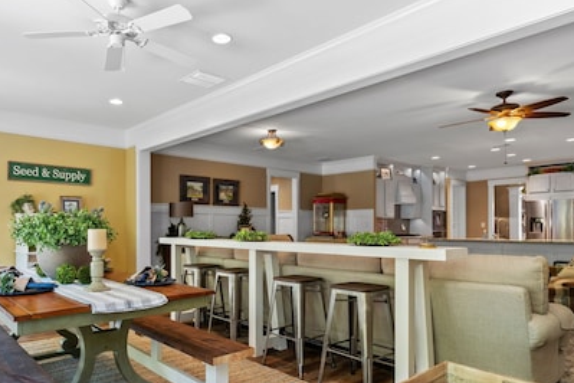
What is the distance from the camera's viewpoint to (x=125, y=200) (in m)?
6.30

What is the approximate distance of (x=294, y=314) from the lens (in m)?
3.69

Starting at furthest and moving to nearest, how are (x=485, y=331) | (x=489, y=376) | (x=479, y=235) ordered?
1. (x=479, y=235)
2. (x=485, y=331)
3. (x=489, y=376)

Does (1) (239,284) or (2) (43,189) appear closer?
(1) (239,284)

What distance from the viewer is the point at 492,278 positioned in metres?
2.96

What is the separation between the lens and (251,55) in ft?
12.3

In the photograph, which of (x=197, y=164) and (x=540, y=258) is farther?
(x=197, y=164)

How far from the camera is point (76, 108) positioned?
16.9 feet

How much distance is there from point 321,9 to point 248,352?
7.77 feet

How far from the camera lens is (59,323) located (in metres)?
1.73

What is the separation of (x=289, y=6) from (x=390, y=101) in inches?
97.6

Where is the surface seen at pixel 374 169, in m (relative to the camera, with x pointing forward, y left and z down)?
(9.20, -1.79, -0.46)

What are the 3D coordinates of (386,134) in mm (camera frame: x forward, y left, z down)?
(6971, -1530, -901)

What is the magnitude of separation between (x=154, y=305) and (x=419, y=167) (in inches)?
371

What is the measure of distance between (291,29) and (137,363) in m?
2.96

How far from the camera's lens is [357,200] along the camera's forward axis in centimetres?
945

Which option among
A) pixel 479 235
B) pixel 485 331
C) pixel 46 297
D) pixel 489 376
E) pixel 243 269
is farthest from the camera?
pixel 479 235

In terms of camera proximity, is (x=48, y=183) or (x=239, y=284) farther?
(x=48, y=183)

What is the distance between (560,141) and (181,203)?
6.54 m

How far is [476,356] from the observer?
2.93 meters

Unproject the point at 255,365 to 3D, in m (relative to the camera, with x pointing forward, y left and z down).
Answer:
(3.34, 0.28, 1.44)

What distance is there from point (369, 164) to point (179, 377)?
7387 millimetres

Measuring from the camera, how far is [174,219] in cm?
707
